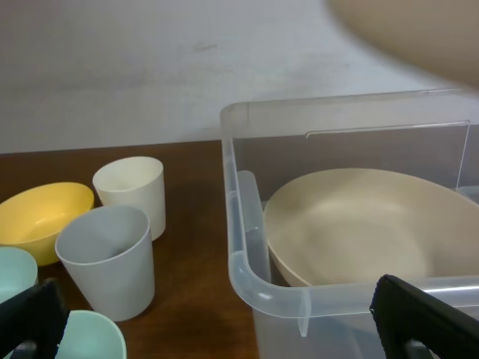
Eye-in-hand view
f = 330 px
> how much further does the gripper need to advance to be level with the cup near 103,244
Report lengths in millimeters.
171 mm ahead.
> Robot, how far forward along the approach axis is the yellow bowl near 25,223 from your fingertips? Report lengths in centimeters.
It's 26.4 cm.
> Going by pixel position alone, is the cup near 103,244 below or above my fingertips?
In the shot, the cup near 103,244 is above the fingertips.
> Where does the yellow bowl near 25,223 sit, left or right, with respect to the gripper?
Left!
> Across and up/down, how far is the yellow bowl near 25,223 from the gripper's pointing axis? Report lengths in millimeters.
Go 246 mm left and 153 mm down.
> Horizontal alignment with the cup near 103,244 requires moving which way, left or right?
From what I can see, left.
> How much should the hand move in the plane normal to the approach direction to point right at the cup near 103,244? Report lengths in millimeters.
Move the gripper 110 mm left and 113 mm down.
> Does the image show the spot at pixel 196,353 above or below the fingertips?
In the image, the spot at pixel 196,353 is below the fingertips.
